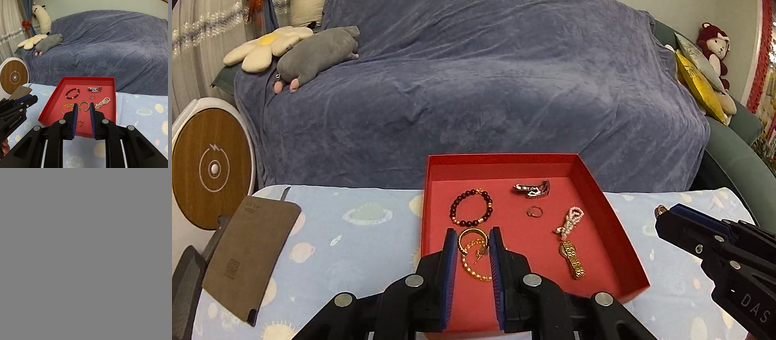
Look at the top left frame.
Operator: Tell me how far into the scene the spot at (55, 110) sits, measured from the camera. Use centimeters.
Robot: Estimated at 31.8 cm.
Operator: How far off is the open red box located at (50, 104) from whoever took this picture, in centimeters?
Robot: Estimated at 30.8 cm.
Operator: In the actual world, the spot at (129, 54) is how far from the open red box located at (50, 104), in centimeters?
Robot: I'd say 69.0 cm.
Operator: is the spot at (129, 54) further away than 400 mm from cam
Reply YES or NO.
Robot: YES.
